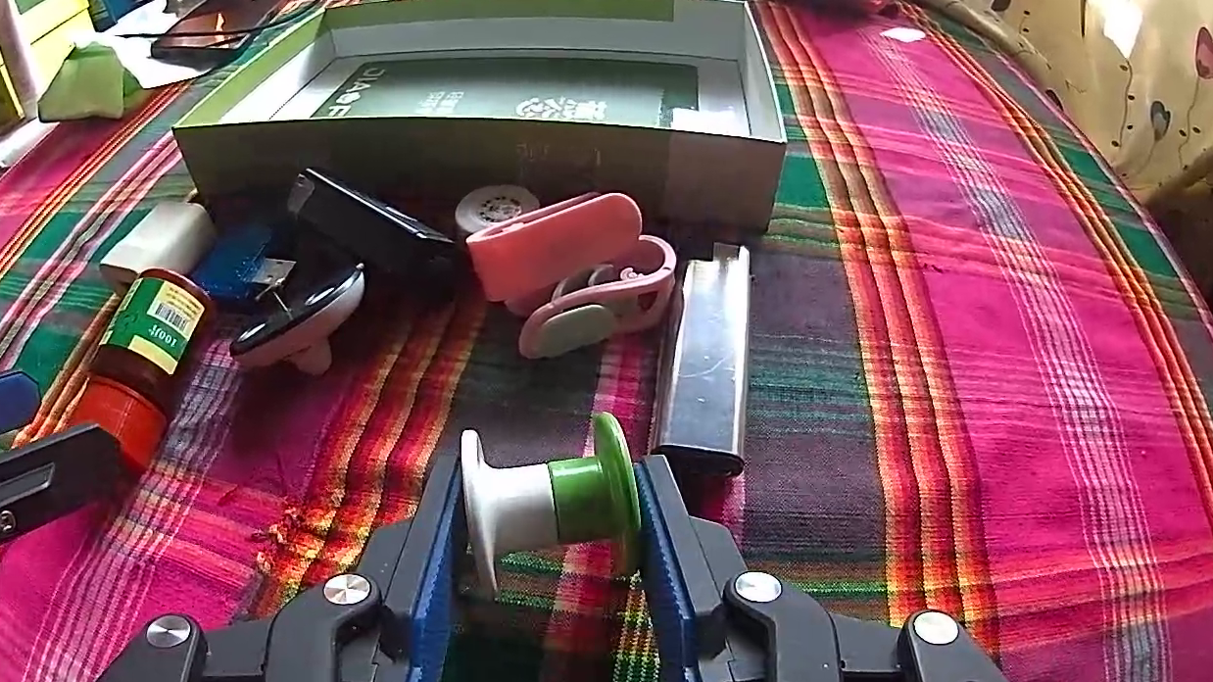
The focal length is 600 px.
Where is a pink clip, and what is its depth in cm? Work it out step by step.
Position in the image: (553, 244)
Opposite edges: (476, 275), (641, 214)
Span in the image = √((641 - 476)² + (275 - 214)²) = 176 px
Real span ≈ 5.0 cm
Depth = focal length × real span / span in the image = 600 × 5.0 / 176 = 17.0 cm
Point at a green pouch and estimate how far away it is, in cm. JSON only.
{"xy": [88, 82], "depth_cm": 30.5}
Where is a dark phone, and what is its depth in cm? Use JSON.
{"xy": [218, 22], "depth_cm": 38.9}
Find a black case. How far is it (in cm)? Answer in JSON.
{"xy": [372, 223], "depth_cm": 17.1}
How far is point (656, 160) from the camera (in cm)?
18.6
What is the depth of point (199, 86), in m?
0.34
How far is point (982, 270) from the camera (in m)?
0.18
